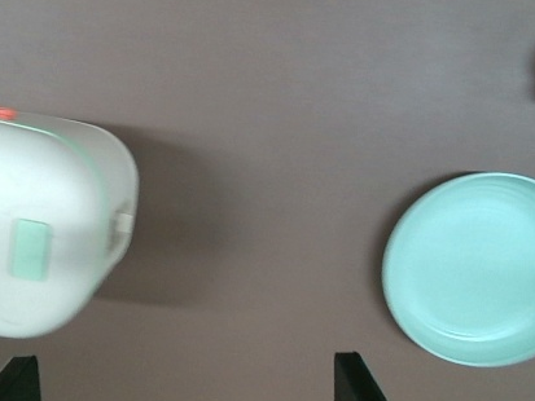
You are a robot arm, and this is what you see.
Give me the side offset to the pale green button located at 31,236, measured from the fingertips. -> 12.7 centimetres to the left.
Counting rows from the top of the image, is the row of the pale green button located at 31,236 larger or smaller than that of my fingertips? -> Smaller.
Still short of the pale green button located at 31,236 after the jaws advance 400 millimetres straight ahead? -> No.
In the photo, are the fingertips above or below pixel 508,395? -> Above.
